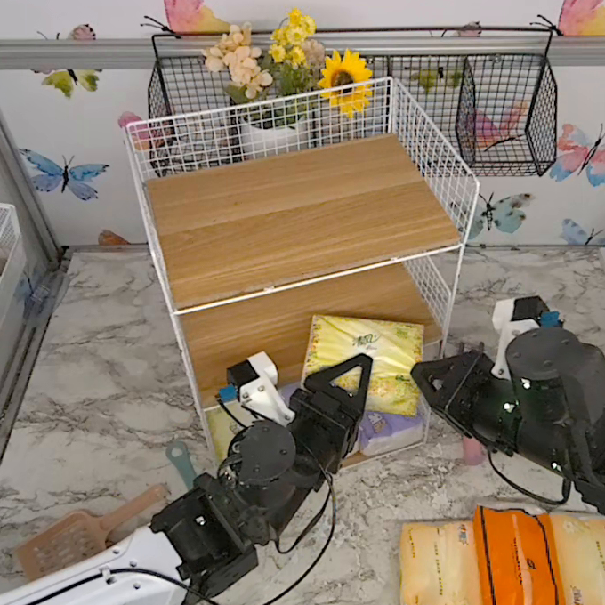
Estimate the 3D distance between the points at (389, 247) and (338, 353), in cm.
12.7
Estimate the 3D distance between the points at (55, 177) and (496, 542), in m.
0.90
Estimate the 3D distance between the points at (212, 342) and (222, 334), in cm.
1.6
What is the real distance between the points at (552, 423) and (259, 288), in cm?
28.9
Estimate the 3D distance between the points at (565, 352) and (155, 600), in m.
0.37
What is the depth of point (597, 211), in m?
1.17
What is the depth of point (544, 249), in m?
1.25
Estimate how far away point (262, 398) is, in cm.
68.7
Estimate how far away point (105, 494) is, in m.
0.94
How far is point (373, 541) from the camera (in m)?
0.89
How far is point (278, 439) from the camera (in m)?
0.56
